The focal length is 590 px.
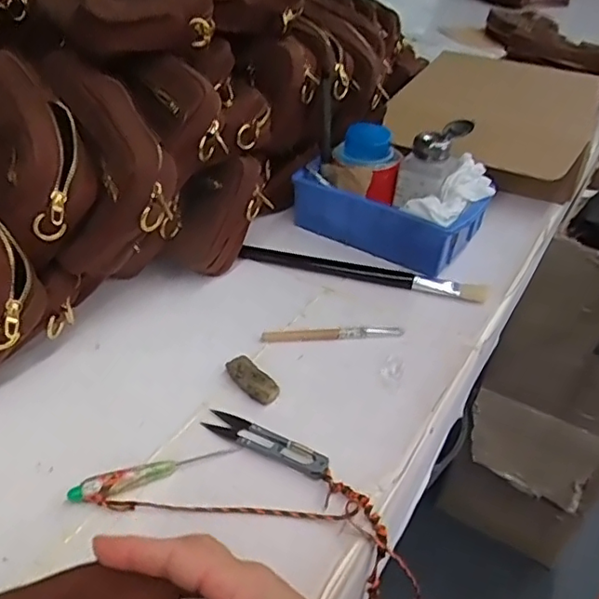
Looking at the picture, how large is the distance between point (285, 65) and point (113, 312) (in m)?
0.314

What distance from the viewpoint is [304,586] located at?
14.62 inches

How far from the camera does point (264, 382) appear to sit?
0.479m

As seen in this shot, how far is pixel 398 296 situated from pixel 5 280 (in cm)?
35.5

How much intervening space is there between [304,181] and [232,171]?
0.121 meters

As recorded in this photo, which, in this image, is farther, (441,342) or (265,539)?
(441,342)

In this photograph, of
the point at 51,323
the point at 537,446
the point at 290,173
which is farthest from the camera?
the point at 537,446

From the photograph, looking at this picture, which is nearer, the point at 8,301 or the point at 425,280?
the point at 8,301

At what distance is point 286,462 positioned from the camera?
420 mm

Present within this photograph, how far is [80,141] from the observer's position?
47.5 centimetres

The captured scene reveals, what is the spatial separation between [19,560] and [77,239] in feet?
0.782

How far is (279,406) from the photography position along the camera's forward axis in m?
0.469

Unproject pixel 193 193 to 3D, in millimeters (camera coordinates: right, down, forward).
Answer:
(-107, -107, 596)

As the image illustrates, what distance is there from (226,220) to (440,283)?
226 mm

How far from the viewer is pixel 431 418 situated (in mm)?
468

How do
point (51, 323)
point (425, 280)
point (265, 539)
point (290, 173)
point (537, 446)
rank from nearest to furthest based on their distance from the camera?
point (265, 539) < point (51, 323) < point (425, 280) < point (290, 173) < point (537, 446)

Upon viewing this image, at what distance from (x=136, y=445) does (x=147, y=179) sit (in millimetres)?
203

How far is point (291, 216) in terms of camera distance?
0.708 meters

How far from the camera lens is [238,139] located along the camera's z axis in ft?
1.888

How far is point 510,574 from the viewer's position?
62.45 inches

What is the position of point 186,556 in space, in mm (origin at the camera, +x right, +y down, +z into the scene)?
(-52, 118, 273)

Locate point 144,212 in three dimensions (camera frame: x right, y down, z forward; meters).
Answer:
(-0.121, -0.068, 0.462)

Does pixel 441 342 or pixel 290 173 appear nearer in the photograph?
pixel 441 342
